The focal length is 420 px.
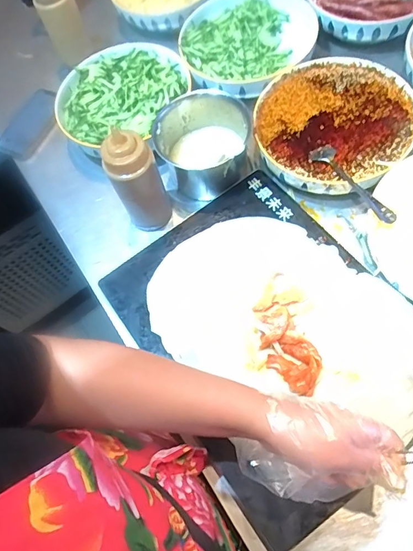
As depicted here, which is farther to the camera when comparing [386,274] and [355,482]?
[386,274]

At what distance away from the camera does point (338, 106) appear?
0.636 m

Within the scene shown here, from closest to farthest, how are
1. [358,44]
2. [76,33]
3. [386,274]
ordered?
1. [386,274]
2. [358,44]
3. [76,33]

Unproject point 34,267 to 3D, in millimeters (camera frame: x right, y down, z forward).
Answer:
(-460, -22, 1103)

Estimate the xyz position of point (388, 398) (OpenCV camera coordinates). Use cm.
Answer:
(20.7, 14.0, 48.6)

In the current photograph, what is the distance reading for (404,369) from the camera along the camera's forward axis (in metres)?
0.495

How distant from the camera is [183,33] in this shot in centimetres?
73.8

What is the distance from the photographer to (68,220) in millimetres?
674

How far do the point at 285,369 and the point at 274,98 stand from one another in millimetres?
416

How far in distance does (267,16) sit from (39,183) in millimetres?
513

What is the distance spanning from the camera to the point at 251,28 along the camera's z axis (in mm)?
764

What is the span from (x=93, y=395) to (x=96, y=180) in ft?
1.489

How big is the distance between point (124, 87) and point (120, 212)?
0.210 metres

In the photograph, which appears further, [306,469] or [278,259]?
[278,259]

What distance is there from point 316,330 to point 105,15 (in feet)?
3.156

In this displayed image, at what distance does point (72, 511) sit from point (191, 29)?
78.3 centimetres

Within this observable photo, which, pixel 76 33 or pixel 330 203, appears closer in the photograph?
pixel 330 203

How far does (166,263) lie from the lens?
588 mm

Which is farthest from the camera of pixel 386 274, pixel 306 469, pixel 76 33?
pixel 76 33

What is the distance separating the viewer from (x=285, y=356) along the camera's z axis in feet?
1.685

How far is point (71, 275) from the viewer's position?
1.209 m

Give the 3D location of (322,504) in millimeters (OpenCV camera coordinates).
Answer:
(121, 240, 448)

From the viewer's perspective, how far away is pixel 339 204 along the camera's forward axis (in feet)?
2.052
